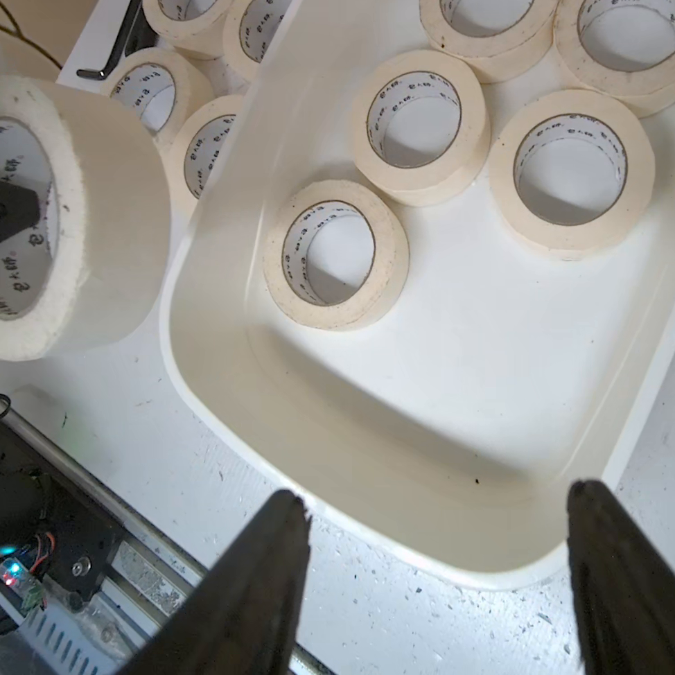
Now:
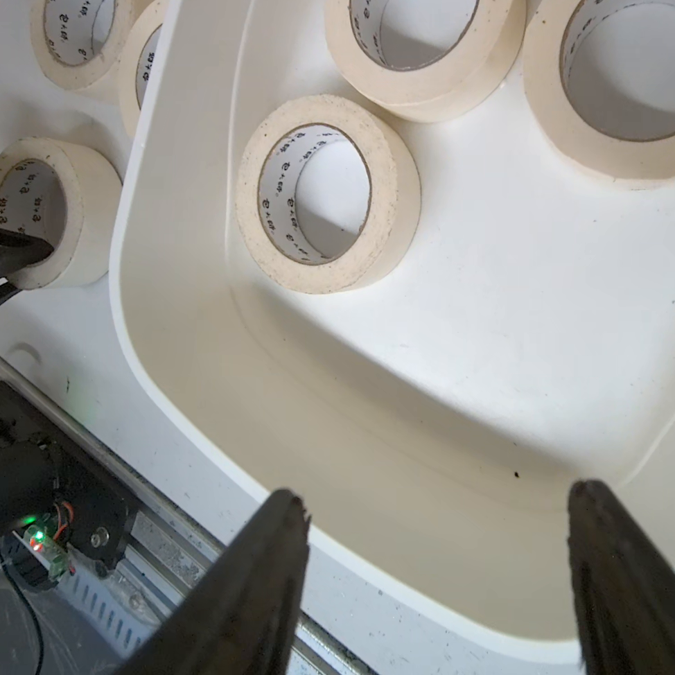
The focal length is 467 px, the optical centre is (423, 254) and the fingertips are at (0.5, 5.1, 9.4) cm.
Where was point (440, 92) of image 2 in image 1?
[429, 184]
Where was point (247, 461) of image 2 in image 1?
[264, 456]
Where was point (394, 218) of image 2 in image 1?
[391, 272]
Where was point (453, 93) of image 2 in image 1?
[439, 186]
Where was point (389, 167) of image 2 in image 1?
[390, 234]
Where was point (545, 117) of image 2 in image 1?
[504, 206]
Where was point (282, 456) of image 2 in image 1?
[292, 460]
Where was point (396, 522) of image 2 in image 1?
[384, 509]
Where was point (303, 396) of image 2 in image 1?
[303, 420]
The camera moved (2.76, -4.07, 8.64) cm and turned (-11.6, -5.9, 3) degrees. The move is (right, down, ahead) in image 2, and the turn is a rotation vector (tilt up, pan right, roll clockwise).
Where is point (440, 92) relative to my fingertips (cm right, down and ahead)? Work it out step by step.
Match in image 1: (429, 184)
Lens distortion: small
With the camera's turn undone = (429, 184) rotated by (11.6, 5.9, -3) degrees = (473, 80)
Disparity in x = 473 - 440 = 33 px
Pixels from centre = 473 - 423 = 50 px
Depth = (focal length · move right - pixels from centre · move ahead) / disparity = (467 · 2.76 - 50 · 8.64) / 33 = (1288.92 - 432) / 33 = 856.92 / 33 = 26.0 cm
Right of the camera ≈ 0.9 cm
Down from the camera ≈ -8.4 cm
From the fingertips = (right, down, depth) - fingertips = (0.9, -8.4, 26.0) - (0.5, 5.1, 9.4) = (0.4, -13.5, 16.6) cm
If I closed now, would that point be between the fingertips? no
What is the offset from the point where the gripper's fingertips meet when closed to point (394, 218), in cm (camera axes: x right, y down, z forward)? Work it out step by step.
Match in image 1: (391, 272)
Lens distortion: small
With the camera's turn undone = (391, 272) rotated by (11.6, 5.9, -3) degrees = (438, 177)
Disparity in x = 438 - 394 = 44 px
Pixels from centre = 438 - 423 = 15 px
Depth = (focal length · move right - pixels from centre · move ahead) / disparity = (467 · 2.76 - 15 · 8.64) / 44 = (1288.92 - 129.6) / 44 = 1159.32 / 44 = 26.3 cm
Right of the camera = (x - centre x) · depth / focal length = (394 - 423) · 26.3 / 467 = -1.6 cm
Down from the camera = (y - centre y) · depth / focal length = (218 - 254) · 26.3 / 467 = -2.0 cm
From the fingertips = (right, down, depth) - fingertips = (-1.6, -2.0, 26.3) - (0.5, 5.1, 9.4) = (-2.1, -7.1, 16.9) cm
If I closed now, would that point be between the fingertips? no
